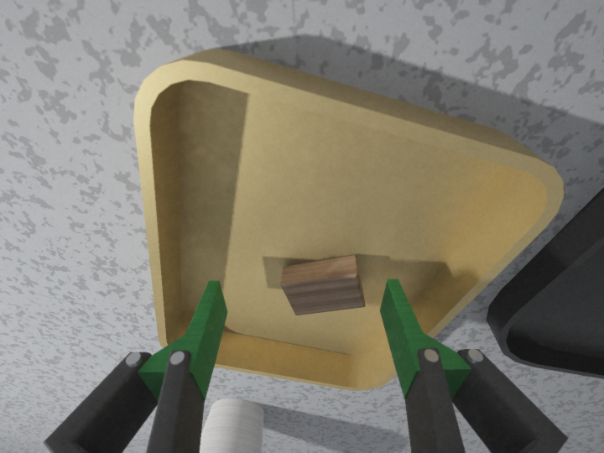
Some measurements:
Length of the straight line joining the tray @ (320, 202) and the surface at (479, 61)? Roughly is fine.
Approximately 71 millimetres
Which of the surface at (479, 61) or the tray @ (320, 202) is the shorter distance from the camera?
The surface at (479, 61)
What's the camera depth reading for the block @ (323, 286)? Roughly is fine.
Approximately 134 millimetres
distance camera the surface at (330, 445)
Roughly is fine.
Approximately 330 millimetres
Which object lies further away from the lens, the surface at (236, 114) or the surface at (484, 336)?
The surface at (484, 336)
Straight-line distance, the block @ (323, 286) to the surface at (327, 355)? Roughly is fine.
Approximately 84 millimetres
